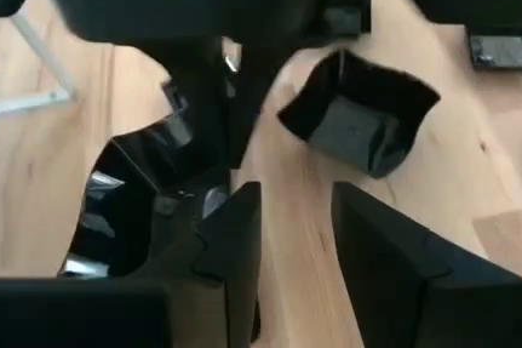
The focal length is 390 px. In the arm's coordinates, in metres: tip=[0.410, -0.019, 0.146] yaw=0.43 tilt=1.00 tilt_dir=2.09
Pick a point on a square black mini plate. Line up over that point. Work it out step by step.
Square black mini plate: at (509, 49)
Going straight down, the gripper lands at: (321, 321)
Error right in the picture ≈ 0.174 m
Error up in the picture ≈ 0.200 m
Picture right, in the arm's axes = (cos(yaw), sin(yaw)) = (cos(0.43), sin(0.43)) = (0.909, 0.417)
Picture up, in the arm's axes = (-sin(yaw), cos(yaw)) = (-0.417, 0.909)
Move = error right × picture right + error up × picture up = 0.174 × (0.909, 0.417) + 0.200 × (-0.417, 0.909) = (0.075, 0.254) m
Goal = tip + move = (0.410, -0.019) + (0.075, 0.254) = (0.485, 0.235) m
Length of the move = √(0.075² + 0.254²) = 0.265 m
Lined up to begin with (within 0.02 m)? 0.265 ≥ 0.02, so no
